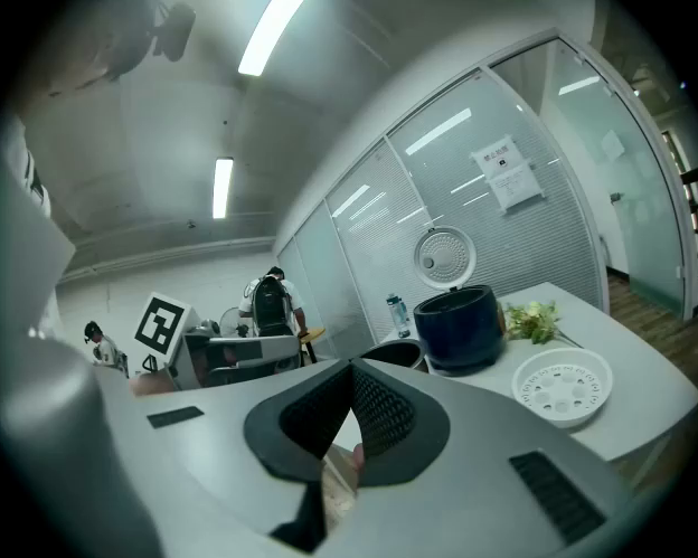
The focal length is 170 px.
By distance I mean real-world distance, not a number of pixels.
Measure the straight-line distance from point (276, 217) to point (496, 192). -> 3.59 m
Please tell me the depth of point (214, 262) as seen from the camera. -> 3.11 m
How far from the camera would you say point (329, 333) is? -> 2.78 m
